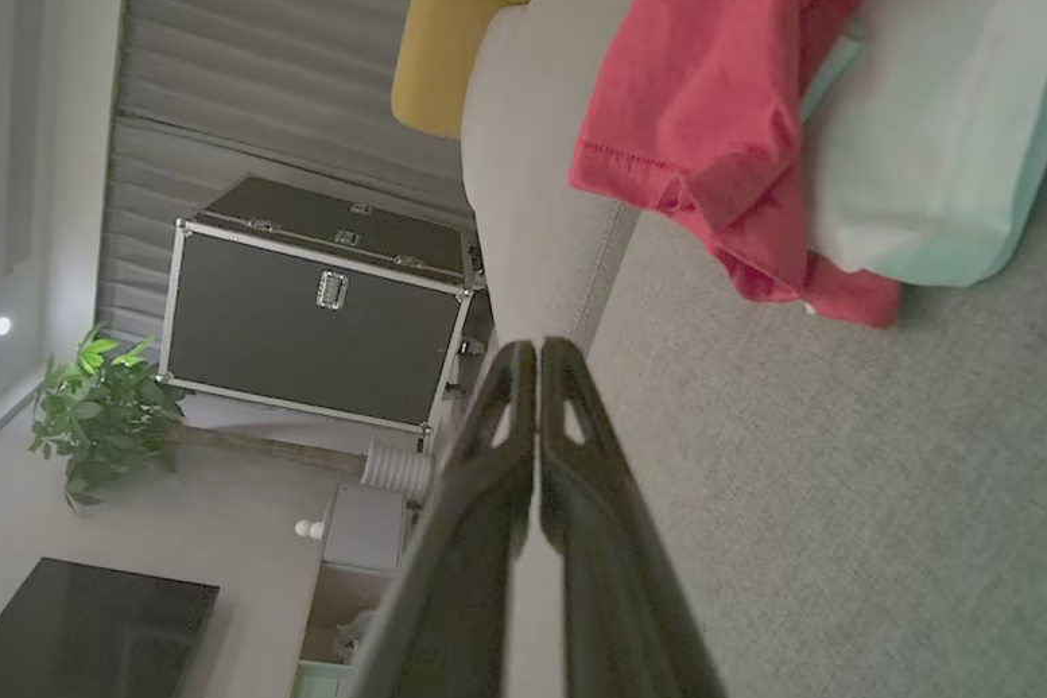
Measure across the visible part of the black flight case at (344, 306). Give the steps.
Real size ≈ 121.8 cm
Opposite edges: (170, 272), (473, 332)
Size in the image = sqrt((473 - 170)^2 + (332 - 272)^2) = 309 px
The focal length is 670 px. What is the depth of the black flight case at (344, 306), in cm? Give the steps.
Depth = focal length * real size / size in the image = 670 * 121.8 / 309 = 264.1 cm
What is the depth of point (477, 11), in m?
2.582
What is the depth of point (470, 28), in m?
2.616
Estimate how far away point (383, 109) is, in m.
3.497
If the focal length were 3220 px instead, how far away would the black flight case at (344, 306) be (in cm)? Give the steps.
Depth = focal length * real size / size in the image = 3220 * 121.8 / 309 = 1269.2 cm
